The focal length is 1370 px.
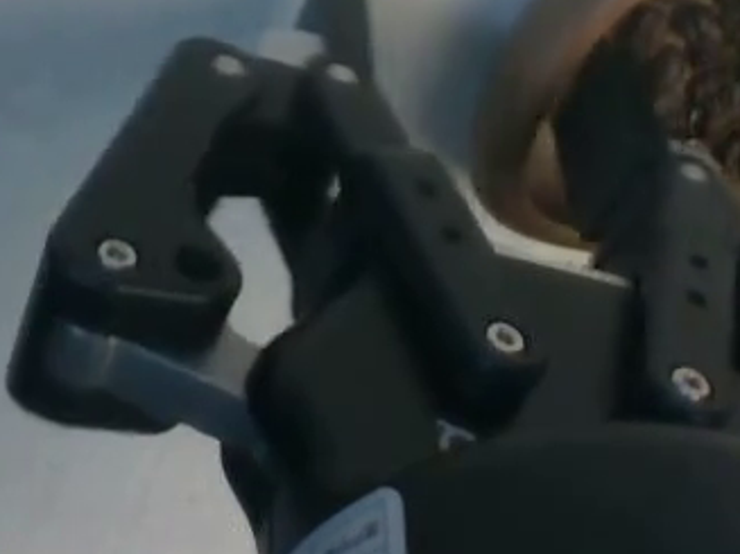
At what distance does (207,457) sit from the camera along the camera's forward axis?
0.350 metres

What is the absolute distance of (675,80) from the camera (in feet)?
0.932

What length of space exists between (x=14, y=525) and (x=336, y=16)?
188 millimetres

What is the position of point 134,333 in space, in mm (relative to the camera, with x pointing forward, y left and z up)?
(157, 27, -7)

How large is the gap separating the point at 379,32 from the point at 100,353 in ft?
0.446

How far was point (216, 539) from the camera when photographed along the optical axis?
0.371 meters

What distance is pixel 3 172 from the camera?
287mm

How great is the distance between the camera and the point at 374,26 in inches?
10.79

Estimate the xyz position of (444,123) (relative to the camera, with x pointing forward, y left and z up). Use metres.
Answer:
(0.291, -0.016, 0.033)

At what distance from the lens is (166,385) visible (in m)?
0.158

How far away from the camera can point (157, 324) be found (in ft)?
0.514

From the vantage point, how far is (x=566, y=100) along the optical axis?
0.265m

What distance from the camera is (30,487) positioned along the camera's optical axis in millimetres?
351

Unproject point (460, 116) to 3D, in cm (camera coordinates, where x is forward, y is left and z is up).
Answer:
(29.0, -1.9, 3.4)
